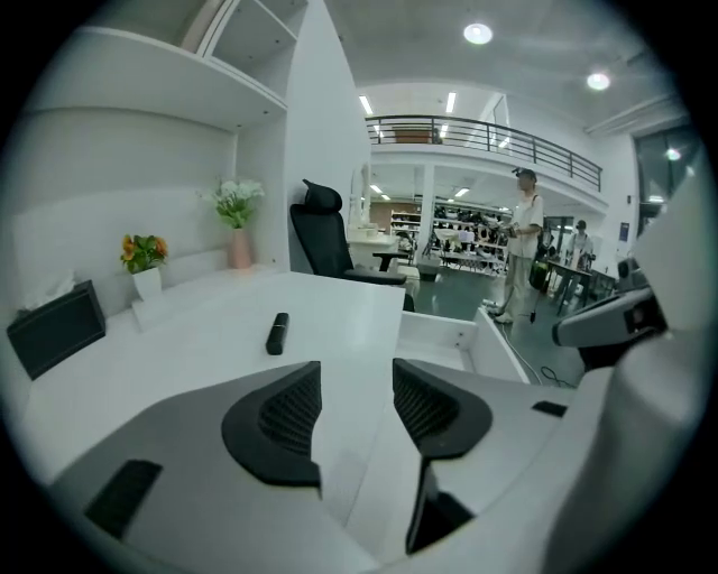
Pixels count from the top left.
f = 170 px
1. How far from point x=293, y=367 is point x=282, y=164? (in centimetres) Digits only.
53.2
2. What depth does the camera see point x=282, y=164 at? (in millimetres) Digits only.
402
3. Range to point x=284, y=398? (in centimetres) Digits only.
6.2
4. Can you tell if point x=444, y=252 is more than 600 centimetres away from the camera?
no
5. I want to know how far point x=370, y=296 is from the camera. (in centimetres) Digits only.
37.1
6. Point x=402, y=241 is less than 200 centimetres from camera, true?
no
